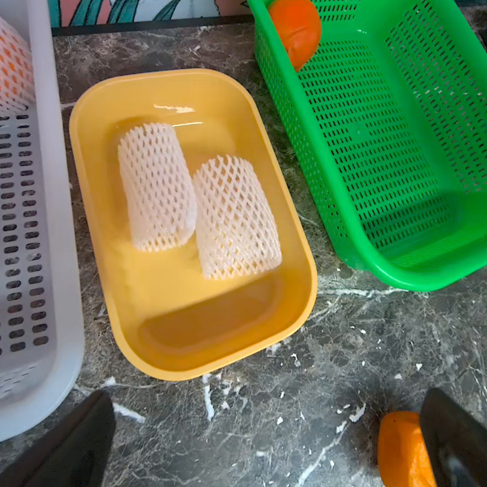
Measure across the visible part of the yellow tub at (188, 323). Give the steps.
Actual span ≈ 16.2 cm
Opposite edges: (92, 243), (288, 191)
Span in pixels = √((288 - 92)² + (243 - 191)²) = 203 px
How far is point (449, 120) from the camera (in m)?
0.41
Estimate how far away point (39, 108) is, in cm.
21.5
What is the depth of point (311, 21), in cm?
35.9
